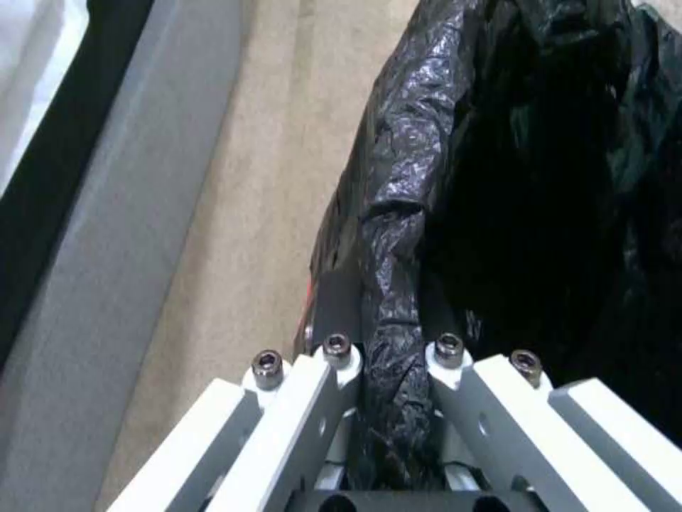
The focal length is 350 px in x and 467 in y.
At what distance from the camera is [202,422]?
7.8 cm

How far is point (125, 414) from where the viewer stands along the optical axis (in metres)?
0.478

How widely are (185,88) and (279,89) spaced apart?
18.4cm

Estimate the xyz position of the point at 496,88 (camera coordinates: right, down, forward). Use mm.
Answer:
(68, -57, 154)

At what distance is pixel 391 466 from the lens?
3.51 inches

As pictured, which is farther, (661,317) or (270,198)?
(270,198)

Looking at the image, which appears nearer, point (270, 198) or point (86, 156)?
point (86, 156)

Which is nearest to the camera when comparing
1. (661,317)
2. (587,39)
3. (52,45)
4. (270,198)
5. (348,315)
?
(348,315)

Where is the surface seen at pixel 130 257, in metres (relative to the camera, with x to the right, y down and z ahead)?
(-0.286, -0.002, 0.466)

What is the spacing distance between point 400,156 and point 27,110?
35.4 cm

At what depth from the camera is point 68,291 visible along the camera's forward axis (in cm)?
38.0

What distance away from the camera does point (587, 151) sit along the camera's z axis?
17.4 centimetres

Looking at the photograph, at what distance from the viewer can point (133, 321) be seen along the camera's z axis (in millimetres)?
479

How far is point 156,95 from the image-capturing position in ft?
1.636

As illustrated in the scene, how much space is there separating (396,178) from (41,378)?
42.7 cm

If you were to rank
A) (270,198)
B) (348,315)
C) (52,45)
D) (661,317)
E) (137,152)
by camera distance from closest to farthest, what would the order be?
(348,315), (661,317), (52,45), (137,152), (270,198)

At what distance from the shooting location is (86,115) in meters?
0.392

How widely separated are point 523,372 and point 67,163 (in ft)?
1.480

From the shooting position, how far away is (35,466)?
0.359 metres

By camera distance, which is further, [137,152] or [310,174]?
[310,174]

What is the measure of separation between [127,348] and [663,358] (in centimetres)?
55.1

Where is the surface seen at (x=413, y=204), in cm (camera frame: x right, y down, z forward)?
(2.2, -1.3, 11.0)

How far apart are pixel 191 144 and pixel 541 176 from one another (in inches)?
21.64
